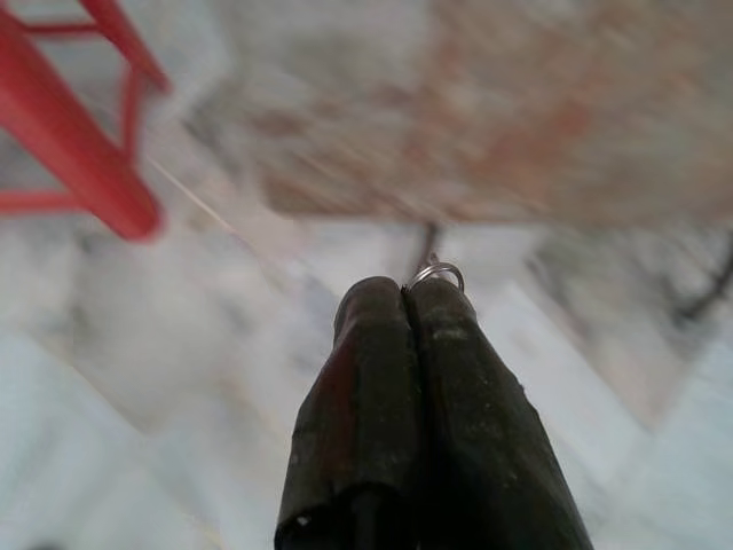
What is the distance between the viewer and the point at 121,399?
665mm

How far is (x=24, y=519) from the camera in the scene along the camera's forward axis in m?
0.605

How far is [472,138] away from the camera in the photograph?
376mm

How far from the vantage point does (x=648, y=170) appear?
41.9 cm

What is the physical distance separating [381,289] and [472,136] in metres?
0.320

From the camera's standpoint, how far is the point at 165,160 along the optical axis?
2.634 ft

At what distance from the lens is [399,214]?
0.491 metres

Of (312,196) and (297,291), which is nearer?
(312,196)

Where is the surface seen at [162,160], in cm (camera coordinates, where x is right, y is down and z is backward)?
(-35.1, -18.7, -80.2)

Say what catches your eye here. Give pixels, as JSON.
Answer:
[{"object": "key ring", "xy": [435, 269]}]

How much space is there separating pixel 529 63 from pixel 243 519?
635 mm

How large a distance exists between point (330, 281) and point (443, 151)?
0.388 metres

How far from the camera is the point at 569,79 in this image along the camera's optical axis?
12.48 inches

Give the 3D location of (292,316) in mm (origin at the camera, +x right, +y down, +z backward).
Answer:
(-110, 75, -717)

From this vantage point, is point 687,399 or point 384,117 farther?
point 687,399

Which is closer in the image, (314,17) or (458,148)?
(314,17)

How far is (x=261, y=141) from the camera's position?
1.241ft

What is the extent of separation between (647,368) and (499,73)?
2.174 ft
